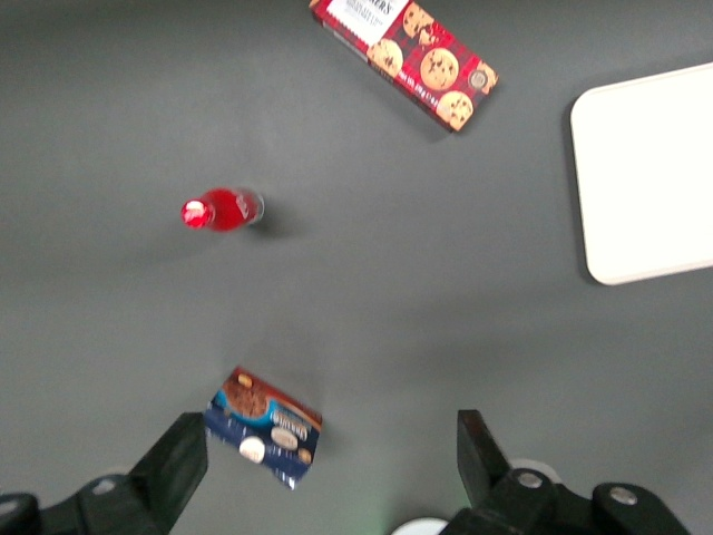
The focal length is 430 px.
The scene depth at the surface at (x=196, y=247) is 0.616 meters.
The distance from the camera to the surface at (x=534, y=97) is 0.572 meters.
The scene depth at the surface at (x=546, y=412) is 0.662 meters.
The photo places the surface at (x=547, y=365) at a depth of 0.646 meters.
The scene depth at the surface at (x=134, y=174) is 0.592 meters.
